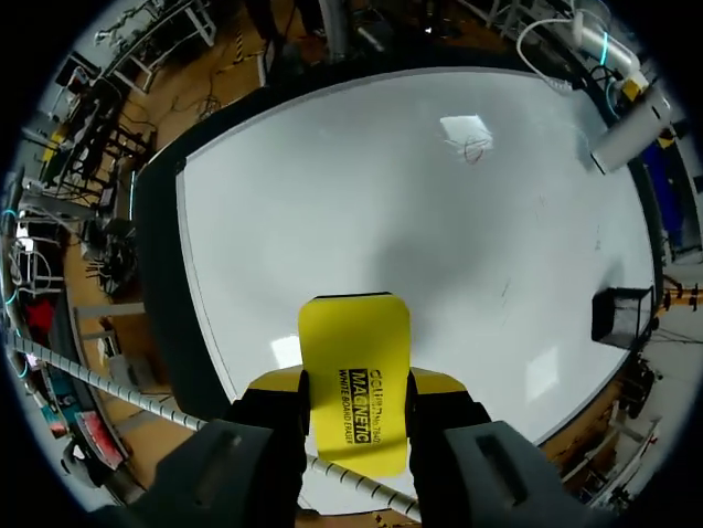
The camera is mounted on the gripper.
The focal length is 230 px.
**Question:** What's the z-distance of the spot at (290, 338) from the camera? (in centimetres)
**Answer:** Somewhere near 22.7 cm.

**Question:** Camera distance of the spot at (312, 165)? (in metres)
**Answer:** Estimated at 0.238 m.

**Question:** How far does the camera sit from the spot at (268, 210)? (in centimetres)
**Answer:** It's 23.9 cm away.

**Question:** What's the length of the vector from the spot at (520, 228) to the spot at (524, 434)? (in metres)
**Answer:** I'd say 0.289 m.

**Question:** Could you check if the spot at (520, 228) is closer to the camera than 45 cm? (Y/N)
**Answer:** Y

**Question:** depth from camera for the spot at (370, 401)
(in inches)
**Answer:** Maybe 3.5 in.

